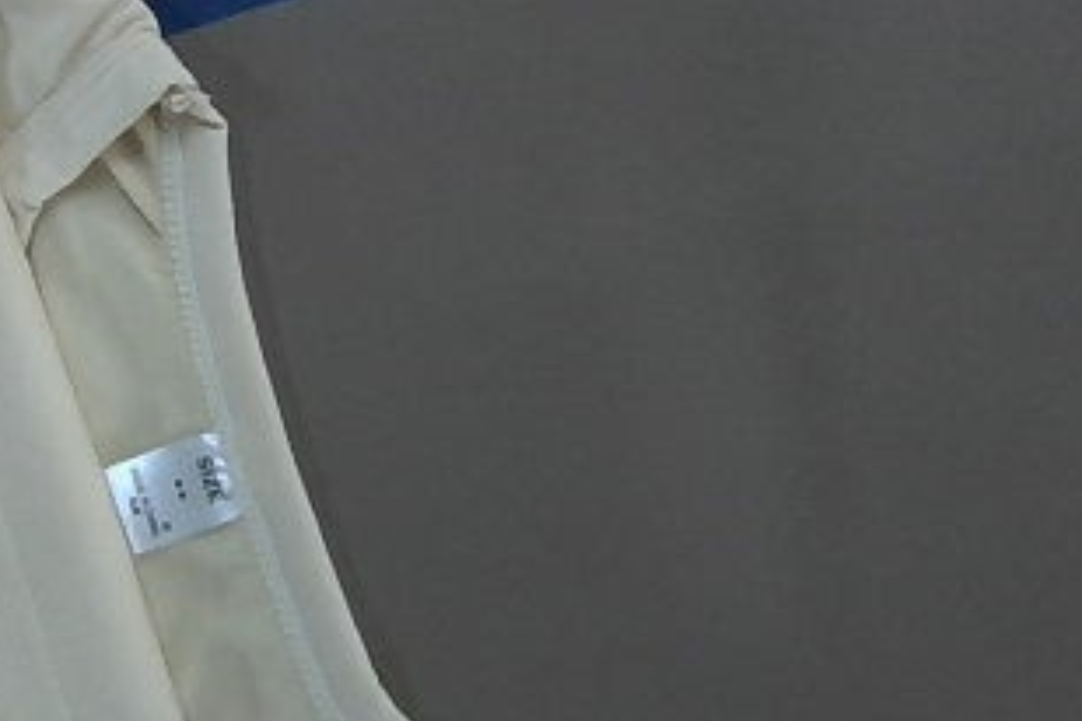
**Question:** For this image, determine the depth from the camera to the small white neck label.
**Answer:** 36.0 cm.

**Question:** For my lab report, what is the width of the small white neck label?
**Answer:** 2.7 cm.

